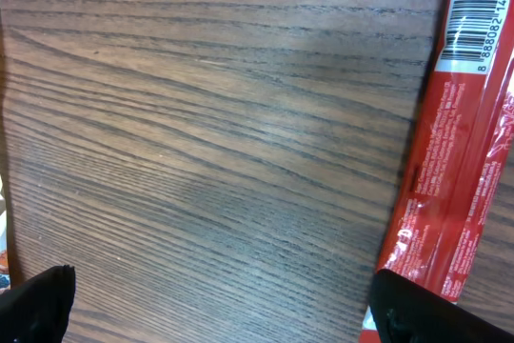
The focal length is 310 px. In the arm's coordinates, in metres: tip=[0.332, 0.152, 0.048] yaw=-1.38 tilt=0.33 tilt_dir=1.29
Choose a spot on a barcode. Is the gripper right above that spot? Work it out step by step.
Barcode: pixel (477, 15)
Where the gripper would land: (258, 213)
Gap right in the image: about 0.070 m
Gap up in the image: about 0.081 m
Image right, in the arm's axes = (cos(yaw), sin(yaw)) = (cos(-1.38), sin(-1.38)) = (0.190, -0.982)
Image up, in the arm's axes = (-sin(yaw), cos(yaw)) = (0.982, 0.190)
Move = gap right * image right + gap up * image up = 0.070 * (0.190, -0.982) + 0.081 * (0.982, 0.190) = (0.093, -0.053) m
Goal = tip + move = (0.332, 0.152) + (0.093, -0.053) = (0.425, 0.099) m
Length of the move = sqrt(0.093^2 + (-0.053)^2) = 0.107 m
Lined up (within 0.02 m)? 0.107 >= 0.02, so no
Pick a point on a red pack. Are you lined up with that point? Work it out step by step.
Red pack: pixel (477, 93)
Where the gripper would land: (258, 213)
Gap right in the image: about 0.073 m
Gap up in the image: about 0.057 m
Image right, in the arm's axes = (cos(yaw), sin(yaw)) = (cos(-1.38), sin(-1.38)) = (0.190, -0.982)
Image up, in the arm's axes = (-sin(yaw), cos(yaw)) = (0.982, 0.190)
Move = gap right * image right + gap up * image up = 0.073 * (0.190, -0.982) + 0.057 * (0.982, 0.190) = (0.070, -0.061) m
Goal = tip + move = (0.332, 0.152) + (0.070, -0.061) = (0.402, 0.091) m
Length of the move = sqrt(0.070^2 + (-0.061)^2) = 0.093 m
Lined up (within 0.02 m)? 0.093 >= 0.02, so no
